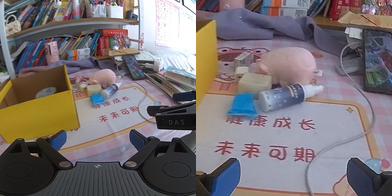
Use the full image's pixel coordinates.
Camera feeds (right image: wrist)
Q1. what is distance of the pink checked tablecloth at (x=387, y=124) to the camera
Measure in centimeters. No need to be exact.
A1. The pink checked tablecloth at (x=387, y=124) sits about 38 centimeters away.

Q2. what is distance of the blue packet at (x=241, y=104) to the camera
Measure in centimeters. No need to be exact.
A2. The blue packet at (x=241, y=104) sits about 36 centimeters away.

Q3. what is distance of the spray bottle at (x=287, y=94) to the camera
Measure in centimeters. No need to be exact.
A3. The spray bottle at (x=287, y=94) sits about 38 centimeters away.

